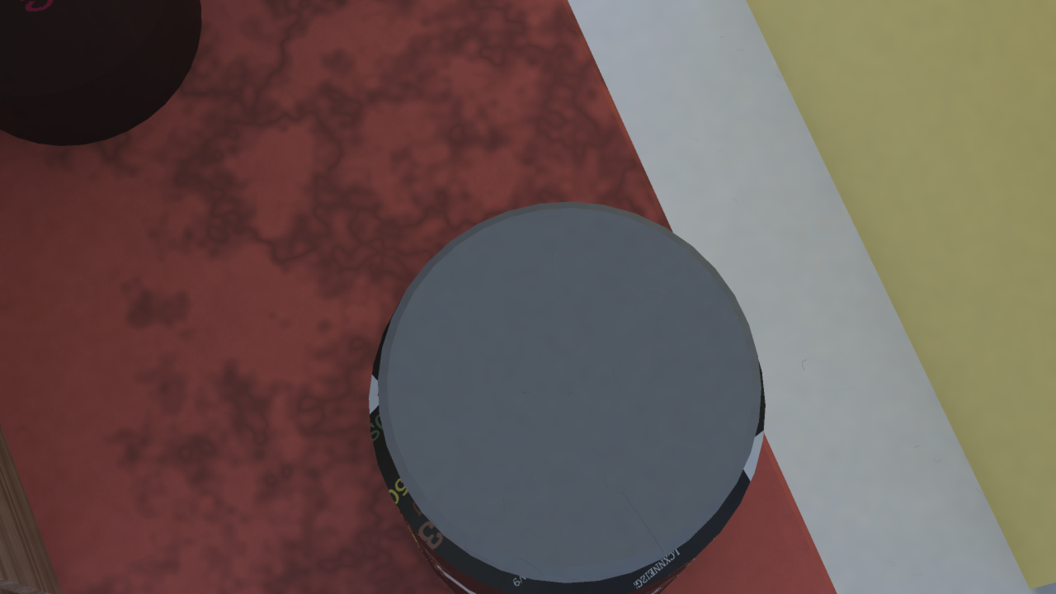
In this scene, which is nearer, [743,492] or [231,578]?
[743,492]

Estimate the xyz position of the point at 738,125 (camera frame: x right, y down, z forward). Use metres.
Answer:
(0.175, -0.142, 1.412)

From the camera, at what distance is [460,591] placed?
16.55 inches

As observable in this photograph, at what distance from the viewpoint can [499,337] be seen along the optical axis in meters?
0.34

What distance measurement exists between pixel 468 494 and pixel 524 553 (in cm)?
1.6

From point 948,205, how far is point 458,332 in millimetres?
884

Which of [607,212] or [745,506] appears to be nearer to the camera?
[607,212]

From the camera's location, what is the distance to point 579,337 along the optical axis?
1.121ft

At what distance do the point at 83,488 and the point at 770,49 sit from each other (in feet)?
3.43

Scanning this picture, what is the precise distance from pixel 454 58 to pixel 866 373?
36.17 inches

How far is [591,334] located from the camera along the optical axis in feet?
1.12

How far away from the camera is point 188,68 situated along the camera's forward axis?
496mm

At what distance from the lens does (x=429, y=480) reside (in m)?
0.33

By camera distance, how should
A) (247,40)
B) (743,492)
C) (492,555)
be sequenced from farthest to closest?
(247,40) > (743,492) > (492,555)

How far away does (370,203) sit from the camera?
48.8 cm

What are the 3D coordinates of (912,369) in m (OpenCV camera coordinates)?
(0.308, 0.058, 1.361)

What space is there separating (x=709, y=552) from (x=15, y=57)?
0.22 metres

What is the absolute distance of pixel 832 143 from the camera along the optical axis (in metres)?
1.36

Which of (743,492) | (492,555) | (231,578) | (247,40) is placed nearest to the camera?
(492,555)

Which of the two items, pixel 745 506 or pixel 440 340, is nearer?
pixel 440 340

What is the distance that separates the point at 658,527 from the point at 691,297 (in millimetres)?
47

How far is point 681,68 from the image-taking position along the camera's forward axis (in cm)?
142.4

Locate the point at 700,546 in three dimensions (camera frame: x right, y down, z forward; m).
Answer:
(0.035, 0.051, 0.350)
